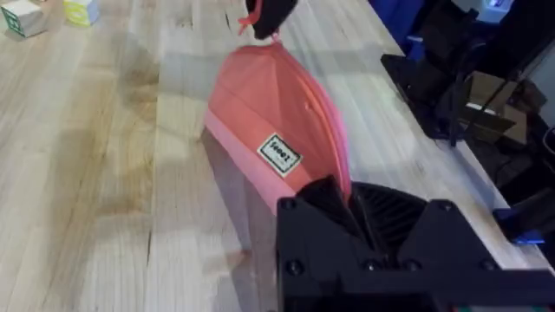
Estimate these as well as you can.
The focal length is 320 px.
[request] If I'm looking through this camera, how far away is pixel (251,87) (metres)? Number only.
[reply] 0.251
[request] What's the straight distance from pixel (251,87) over to pixel (401,85) (metres)? Number only.
[reply] 0.351
[request] For my depth test, please say which of pixel (401,85) and pixel (85,25) is the farther object.
[reply] pixel (401,85)
[request] Pixel (135,185) and pixel (445,291): which one is nearer to the camera?
[reply] pixel (445,291)
[request] Which is farther away in this picture, pixel (103,165) or pixel (154,35)?
[reply] pixel (154,35)
[request] Not the pixel distance, the real one: how far is pixel (154,35) from pixel (135,185) (metres)? Number only.
[reply] 0.248
